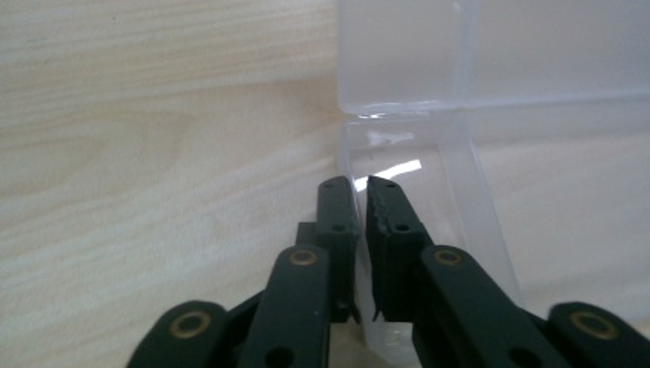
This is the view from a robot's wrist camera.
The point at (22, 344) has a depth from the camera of 10 cm.
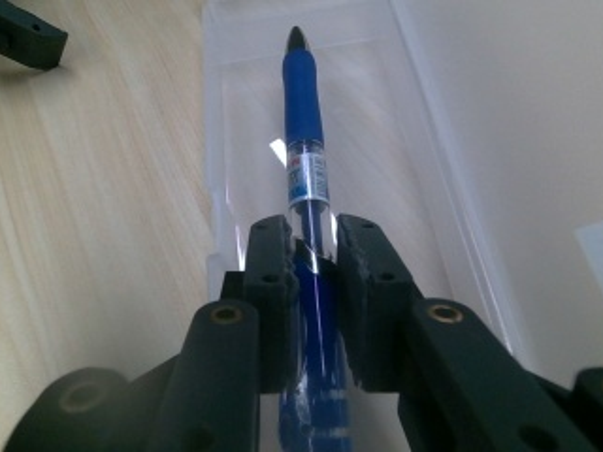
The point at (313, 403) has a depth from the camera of 8 cm.
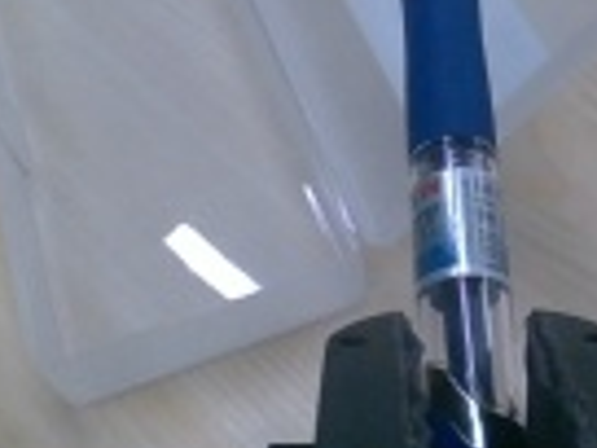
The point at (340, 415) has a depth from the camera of 8 cm.
